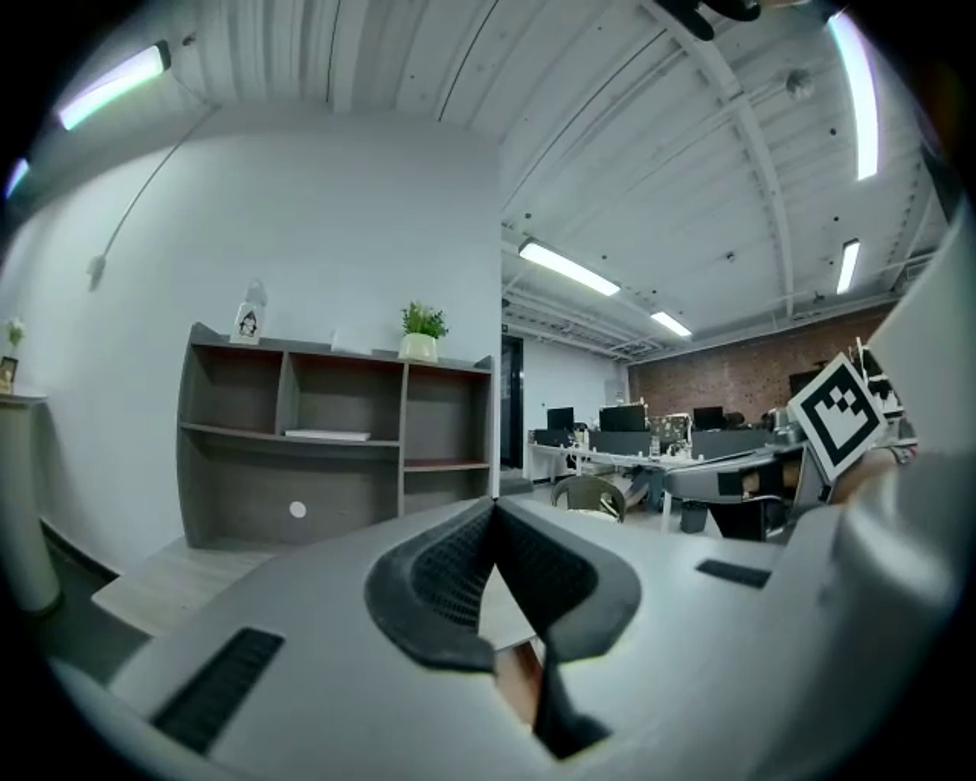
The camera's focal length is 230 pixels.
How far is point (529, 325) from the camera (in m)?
3.620
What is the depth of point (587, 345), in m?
4.037
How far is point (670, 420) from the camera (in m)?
1.866
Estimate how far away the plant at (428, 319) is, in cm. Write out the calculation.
Physical span ≈ 11.1 cm
Edges: (403, 316), (443, 322)
Apparent span = √((443 - 403)² + (322 - 316)²) = 40 px
Depth = focal length × physical span / apparent span = 230 × 11.1 / 40 = 63.8 cm
